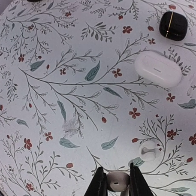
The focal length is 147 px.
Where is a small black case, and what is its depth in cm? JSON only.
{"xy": [172, 24], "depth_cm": 19.1}
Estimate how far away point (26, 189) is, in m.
0.185
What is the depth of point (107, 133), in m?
0.192
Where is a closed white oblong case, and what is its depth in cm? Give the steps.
Pixel: (157, 69)
Edges: (136, 58), (180, 81)
Apparent span = √((180 - 136)² + (81 - 58)²) = 50 px
True span ≈ 6.6 cm
Depth = focal length × true span / apparent span = 147 × 6.6 / 50 = 19.4 cm
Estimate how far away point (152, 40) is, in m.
0.214
